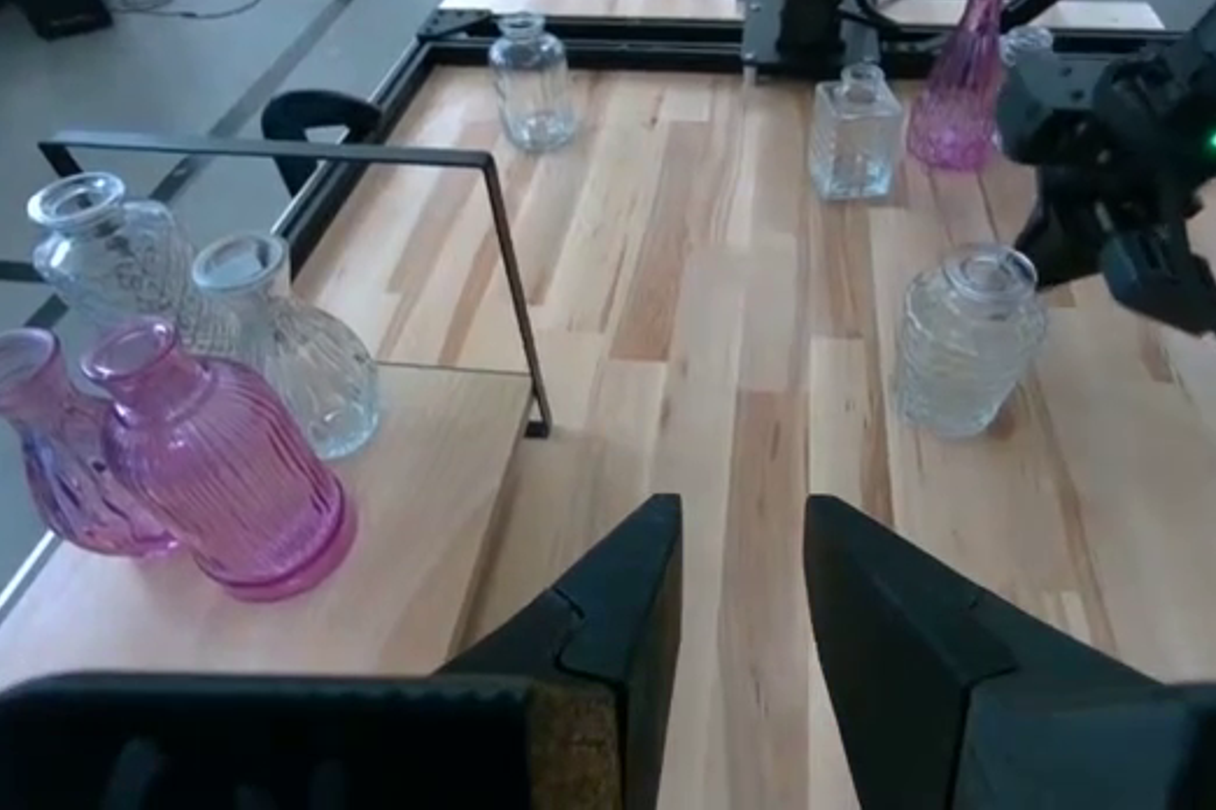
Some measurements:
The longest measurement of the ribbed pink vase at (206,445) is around 131 millimeters.
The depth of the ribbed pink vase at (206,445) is 272 millimeters.
